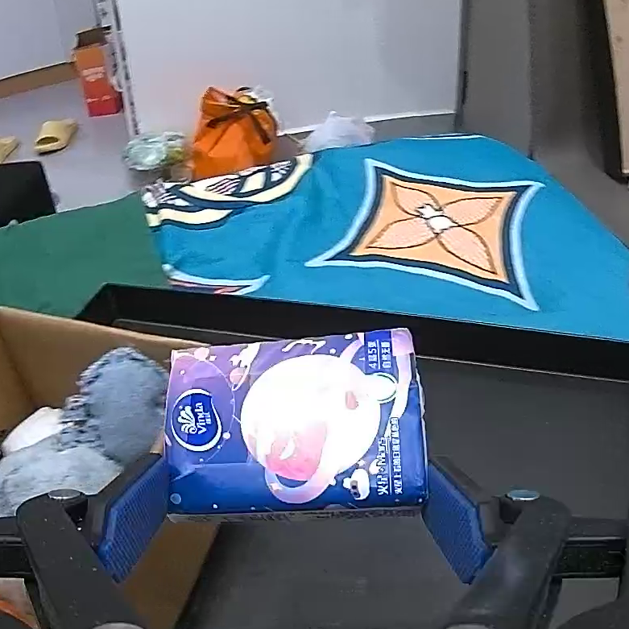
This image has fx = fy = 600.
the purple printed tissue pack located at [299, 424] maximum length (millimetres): 58
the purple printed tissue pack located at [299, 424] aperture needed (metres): 0.04
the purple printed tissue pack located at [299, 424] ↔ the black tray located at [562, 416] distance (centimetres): 28
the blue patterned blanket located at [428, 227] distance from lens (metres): 0.52
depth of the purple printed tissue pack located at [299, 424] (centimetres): 13
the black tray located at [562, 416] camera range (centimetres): 35
